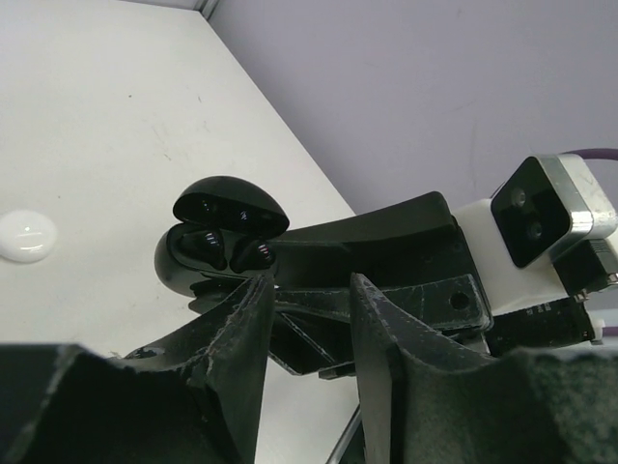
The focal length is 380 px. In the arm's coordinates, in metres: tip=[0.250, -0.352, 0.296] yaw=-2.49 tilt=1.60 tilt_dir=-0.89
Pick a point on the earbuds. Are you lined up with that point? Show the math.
Earbuds: at (253, 253)
Going straight down, the gripper lands at: (284, 299)
Offset right in the picture ~ -0.022 m
Offset up in the picture ~ 0.009 m
Picture right, in the arm's axes = (cos(yaw), sin(yaw)) = (cos(-2.49), sin(-2.49)) = (-0.795, -0.606)
Picture up, in the arm's axes = (-sin(yaw), cos(yaw)) = (0.606, -0.795)
Move = offset right * picture right + offset up * picture up = -0.022 * (-0.795, -0.606) + 0.009 * (0.606, -0.795) = (0.023, 0.006) m
Goal = tip + move = (0.250, -0.352) + (0.023, 0.006) = (0.273, -0.346) m
Length of the move = sqrt(0.023**2 + 0.006**2) = 0.024 m
Lined up (within 0.02 m)? 0.024 >= 0.02, so no
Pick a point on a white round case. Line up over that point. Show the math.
White round case: at (24, 237)
Going straight down, the gripper lands at: (284, 299)
Offset right in the picture ~ -0.123 m
Offset up in the picture ~ 0.129 m
Picture right, in the arm's axes = (cos(yaw), sin(yaw)) = (cos(-2.49), sin(-2.49)) = (-0.795, -0.606)
Picture up, in the arm's axes = (-sin(yaw), cos(yaw)) = (0.606, -0.795)
Move = offset right * picture right + offset up * picture up = -0.123 * (-0.795, -0.606) + 0.129 * (0.606, -0.795) = (0.176, -0.028) m
Goal = tip + move = (0.250, -0.352) + (0.176, -0.028) = (0.426, -0.380) m
Length of the move = sqrt(0.176**2 + (-0.028)**2) = 0.178 m
Lined up before the move (within 0.02 m)? 0.178 >= 0.02, so no
